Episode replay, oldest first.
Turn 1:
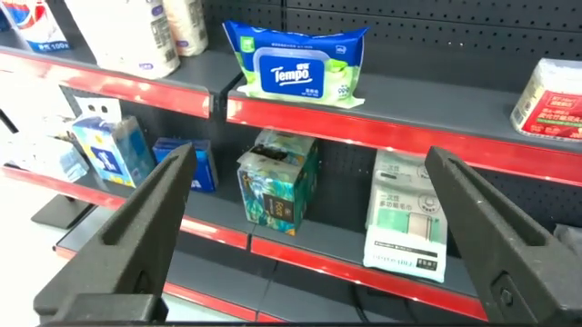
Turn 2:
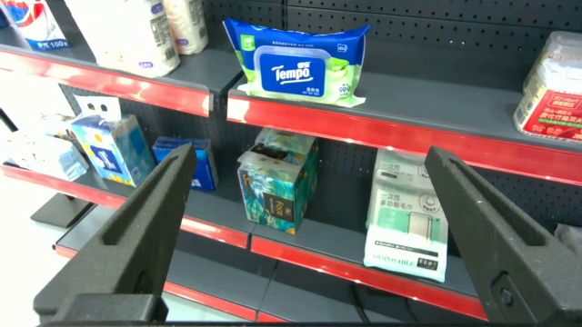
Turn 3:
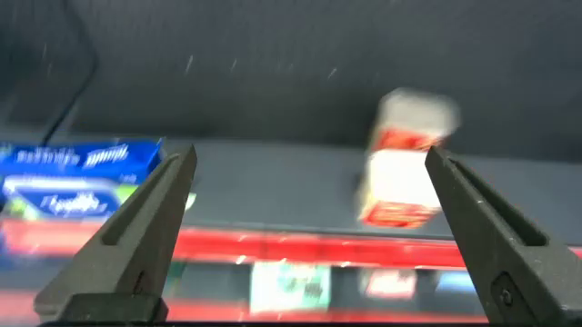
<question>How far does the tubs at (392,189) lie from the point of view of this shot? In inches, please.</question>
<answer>12.4</answer>
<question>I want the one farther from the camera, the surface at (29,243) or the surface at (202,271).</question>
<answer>surface at (202,271)</answer>
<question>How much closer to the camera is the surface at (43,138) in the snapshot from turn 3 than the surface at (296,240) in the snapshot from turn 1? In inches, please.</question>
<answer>12.6</answer>
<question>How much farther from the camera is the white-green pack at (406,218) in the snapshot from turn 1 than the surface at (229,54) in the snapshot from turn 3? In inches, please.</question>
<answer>7.7</answer>
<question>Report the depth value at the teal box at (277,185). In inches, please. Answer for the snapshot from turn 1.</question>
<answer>24.8</answer>
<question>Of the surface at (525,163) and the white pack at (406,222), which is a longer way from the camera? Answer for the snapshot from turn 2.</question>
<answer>white pack at (406,222)</answer>
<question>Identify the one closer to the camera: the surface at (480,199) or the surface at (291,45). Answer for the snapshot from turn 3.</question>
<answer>surface at (480,199)</answer>
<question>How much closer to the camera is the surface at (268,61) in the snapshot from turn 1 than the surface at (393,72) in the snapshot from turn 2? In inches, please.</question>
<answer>4.4</answer>
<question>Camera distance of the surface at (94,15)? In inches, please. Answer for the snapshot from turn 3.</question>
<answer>17.6</answer>
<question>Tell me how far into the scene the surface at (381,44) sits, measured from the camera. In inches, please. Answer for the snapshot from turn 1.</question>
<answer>24.5</answer>
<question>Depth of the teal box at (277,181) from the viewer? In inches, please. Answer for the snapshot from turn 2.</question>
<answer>24.5</answer>
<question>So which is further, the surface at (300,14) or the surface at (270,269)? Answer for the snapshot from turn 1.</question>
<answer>surface at (270,269)</answer>
